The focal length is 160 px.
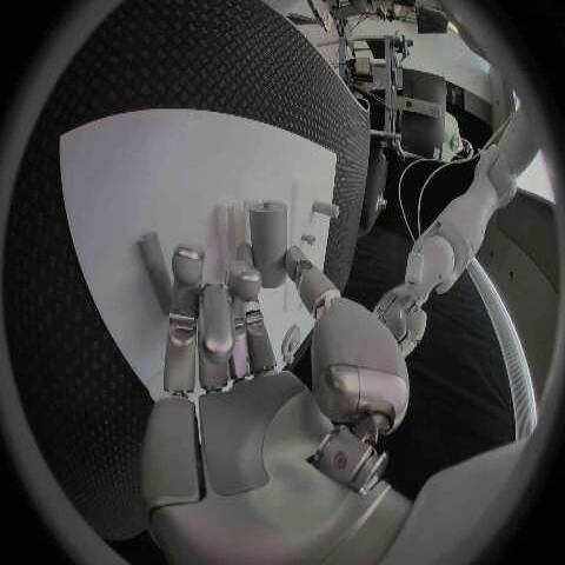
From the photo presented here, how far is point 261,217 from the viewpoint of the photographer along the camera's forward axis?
5.22 inches

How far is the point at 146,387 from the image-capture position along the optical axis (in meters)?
0.113

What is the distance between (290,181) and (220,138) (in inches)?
4.18

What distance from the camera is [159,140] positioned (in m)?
0.075

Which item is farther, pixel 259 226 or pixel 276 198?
pixel 276 198

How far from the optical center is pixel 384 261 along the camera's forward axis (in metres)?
1.518

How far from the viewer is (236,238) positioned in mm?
157

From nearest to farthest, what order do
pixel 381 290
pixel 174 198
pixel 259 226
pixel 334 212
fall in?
pixel 174 198 < pixel 259 226 < pixel 334 212 < pixel 381 290

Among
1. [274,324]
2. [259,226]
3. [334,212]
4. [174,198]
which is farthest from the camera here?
[274,324]

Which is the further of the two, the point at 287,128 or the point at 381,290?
the point at 381,290

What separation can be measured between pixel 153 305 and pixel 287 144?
20.2cm

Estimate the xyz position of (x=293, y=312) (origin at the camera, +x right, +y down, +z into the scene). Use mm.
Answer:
(31, 50, 313)

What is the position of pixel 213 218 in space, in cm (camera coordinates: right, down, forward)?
(-5.8, -4.5, 13.1)

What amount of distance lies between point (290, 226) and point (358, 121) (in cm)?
39.7

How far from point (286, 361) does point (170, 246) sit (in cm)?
33.0

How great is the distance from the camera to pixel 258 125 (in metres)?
0.132

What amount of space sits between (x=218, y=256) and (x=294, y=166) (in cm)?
13.9

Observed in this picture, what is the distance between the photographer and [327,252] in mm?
393

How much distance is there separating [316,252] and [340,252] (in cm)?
21.8

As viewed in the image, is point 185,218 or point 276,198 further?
point 276,198

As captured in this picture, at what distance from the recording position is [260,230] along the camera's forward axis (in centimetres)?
13.8

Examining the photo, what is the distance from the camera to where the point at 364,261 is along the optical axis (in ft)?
5.072

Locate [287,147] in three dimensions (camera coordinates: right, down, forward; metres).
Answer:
(0.012, -0.134, 0.172)
